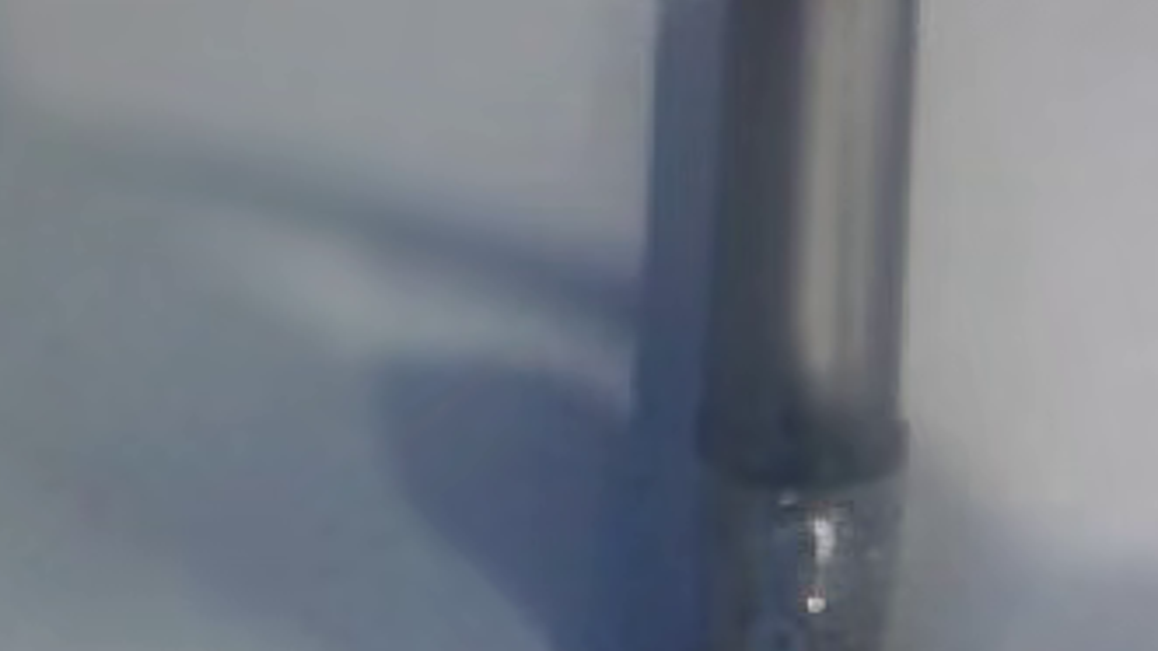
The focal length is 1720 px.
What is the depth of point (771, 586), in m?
0.114
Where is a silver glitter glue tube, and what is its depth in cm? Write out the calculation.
Pixel: (816, 162)
Opposite edges: (710, 616), (881, 620)
Apparent span = sqrt((881 - 710)^2 + (620 - 616)^2) = 171 px
Physical span ≈ 1.2 cm
Distance = focal length * physical span / apparent span = 1720 * 1.2 / 171 = 12.1 cm
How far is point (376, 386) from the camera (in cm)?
11.2
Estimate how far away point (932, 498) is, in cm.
11.8
